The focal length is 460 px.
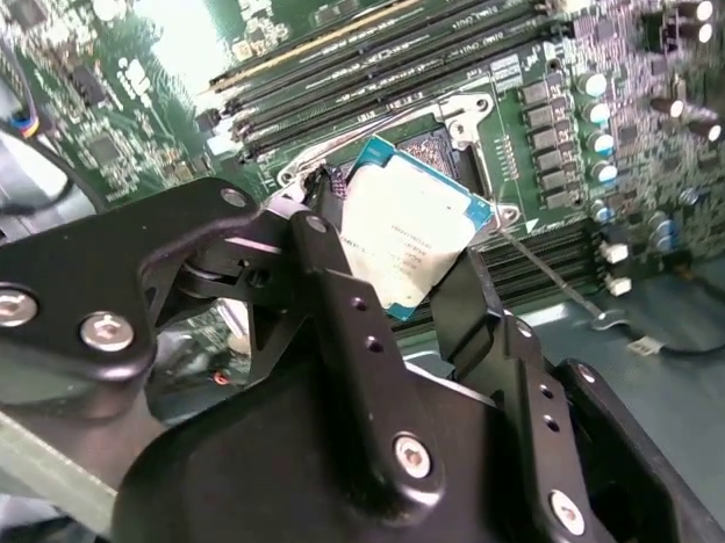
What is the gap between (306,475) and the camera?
0.06 m

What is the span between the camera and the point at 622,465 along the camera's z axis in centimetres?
9.7

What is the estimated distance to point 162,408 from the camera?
12.44 inches

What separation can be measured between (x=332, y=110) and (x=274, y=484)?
0.17 meters

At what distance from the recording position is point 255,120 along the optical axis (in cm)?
20.1

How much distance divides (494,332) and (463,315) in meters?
0.02

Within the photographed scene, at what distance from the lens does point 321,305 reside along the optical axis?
87 millimetres

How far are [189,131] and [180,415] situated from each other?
7.52 inches

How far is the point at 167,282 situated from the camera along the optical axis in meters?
0.09

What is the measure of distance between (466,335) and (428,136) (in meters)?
0.11

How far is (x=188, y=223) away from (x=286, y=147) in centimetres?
12.8

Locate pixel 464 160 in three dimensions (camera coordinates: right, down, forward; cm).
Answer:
(4.7, -5.1, 21.2)

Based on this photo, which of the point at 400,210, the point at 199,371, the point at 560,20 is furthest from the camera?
the point at 199,371

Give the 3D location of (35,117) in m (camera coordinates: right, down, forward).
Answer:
(-0.138, -0.065, 0.191)

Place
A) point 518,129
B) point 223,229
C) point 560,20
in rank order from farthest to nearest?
point 518,129 > point 560,20 > point 223,229

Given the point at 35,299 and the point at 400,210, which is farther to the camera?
the point at 400,210

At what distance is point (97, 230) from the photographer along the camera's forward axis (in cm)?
7.8

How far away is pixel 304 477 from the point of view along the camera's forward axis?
0.06m

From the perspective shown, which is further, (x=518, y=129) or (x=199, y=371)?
(x=199, y=371)

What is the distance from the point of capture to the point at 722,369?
0.19 meters

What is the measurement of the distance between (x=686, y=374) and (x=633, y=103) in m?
0.12

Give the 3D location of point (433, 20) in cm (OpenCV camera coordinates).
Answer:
(2.8, -10.0, 18.1)

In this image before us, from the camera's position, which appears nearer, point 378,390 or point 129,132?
point 378,390
